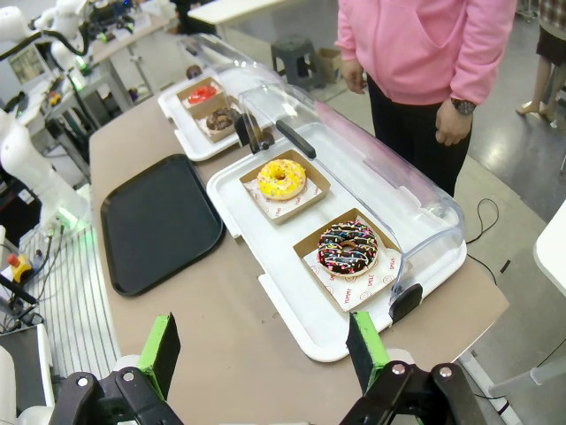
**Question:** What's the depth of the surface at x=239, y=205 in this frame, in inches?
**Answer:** 24.8 inches

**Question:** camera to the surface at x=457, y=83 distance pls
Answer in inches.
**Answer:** 24.1 inches

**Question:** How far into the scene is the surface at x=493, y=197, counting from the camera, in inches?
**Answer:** 59.1 inches

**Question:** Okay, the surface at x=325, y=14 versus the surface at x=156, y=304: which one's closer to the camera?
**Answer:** the surface at x=156, y=304

